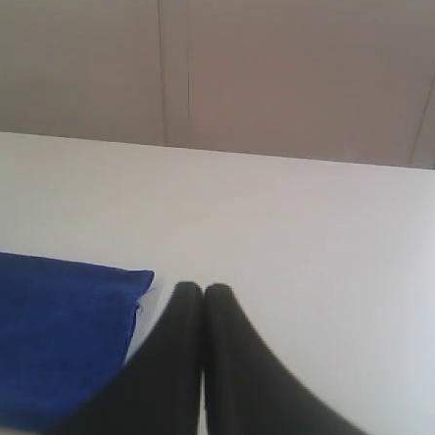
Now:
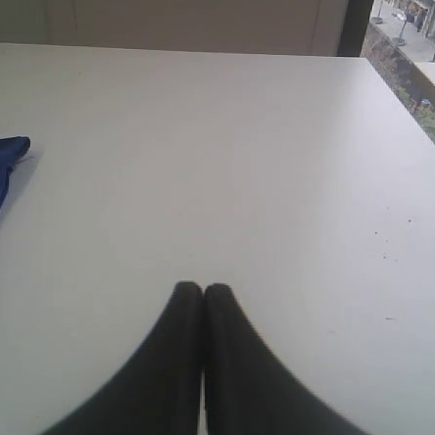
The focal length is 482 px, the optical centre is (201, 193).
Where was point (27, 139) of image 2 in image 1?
[152, 273]
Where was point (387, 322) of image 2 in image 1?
out of view
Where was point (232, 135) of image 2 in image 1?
[339, 275]
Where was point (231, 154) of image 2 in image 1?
[337, 300]
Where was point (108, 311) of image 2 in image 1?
out of view
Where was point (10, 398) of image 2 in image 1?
out of view
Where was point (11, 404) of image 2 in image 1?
out of view
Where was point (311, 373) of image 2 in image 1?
out of view
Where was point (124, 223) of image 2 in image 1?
hidden
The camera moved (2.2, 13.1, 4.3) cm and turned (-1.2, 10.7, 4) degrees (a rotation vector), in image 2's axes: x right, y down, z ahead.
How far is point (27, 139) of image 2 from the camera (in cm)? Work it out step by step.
In image 1: (152, 273)
Lens distortion: small
Without the rotation = (152, 273) rotated by (1.2, -10.7, -4) degrees = (64, 272)
Shift in y = 272 - 139 = 133 px
Pixels from centre = 272 - 193 = 79 px
Depth = (focal length * move down - pixels from centre * move ahead) / shift = (482 * 13.1 - 79 * 4.3) / 133 = (6314.2 - 339.7) / 133 = 5974.5 / 133 = 44.9 cm
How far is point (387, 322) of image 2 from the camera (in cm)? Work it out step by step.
In image 1: out of view, so can't triangulate
Depth by eye ~ 31.6 cm
